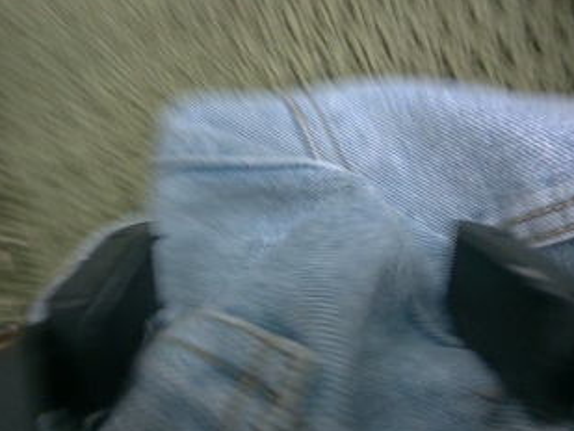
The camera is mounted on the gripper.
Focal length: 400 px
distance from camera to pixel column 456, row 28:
6.9 in
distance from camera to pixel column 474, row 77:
6.8 in
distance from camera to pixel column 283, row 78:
6.6 in
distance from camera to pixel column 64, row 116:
6.3 in
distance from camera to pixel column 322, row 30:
6.7 in
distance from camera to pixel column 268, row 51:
6.6 in
